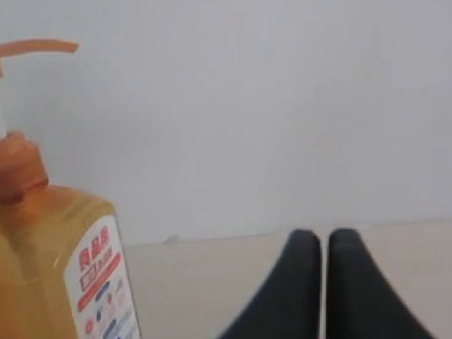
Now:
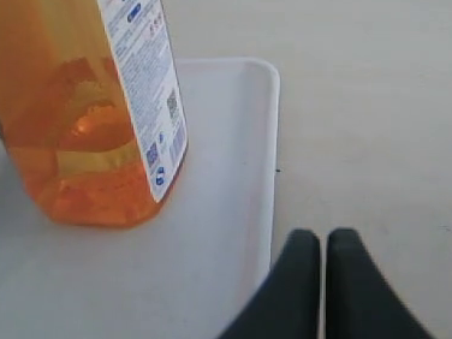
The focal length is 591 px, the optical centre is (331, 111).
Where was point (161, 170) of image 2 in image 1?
out of view
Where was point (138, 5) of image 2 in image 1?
out of view
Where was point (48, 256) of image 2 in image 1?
out of view
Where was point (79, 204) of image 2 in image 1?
out of view
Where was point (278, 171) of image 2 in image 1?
out of view
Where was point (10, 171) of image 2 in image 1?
out of view
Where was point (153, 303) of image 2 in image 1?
out of view
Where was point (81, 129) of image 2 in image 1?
out of view
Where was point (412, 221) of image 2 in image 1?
out of view
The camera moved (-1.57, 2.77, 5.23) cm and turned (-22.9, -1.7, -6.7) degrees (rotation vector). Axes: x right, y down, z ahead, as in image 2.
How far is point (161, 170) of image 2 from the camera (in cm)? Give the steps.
Match in image 1: out of view, so can't triangulate
Estimated depth ≈ 34.5 cm
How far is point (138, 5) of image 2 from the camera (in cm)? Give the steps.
Match in image 1: out of view, so can't triangulate
Estimated depth ≈ 30.2 cm
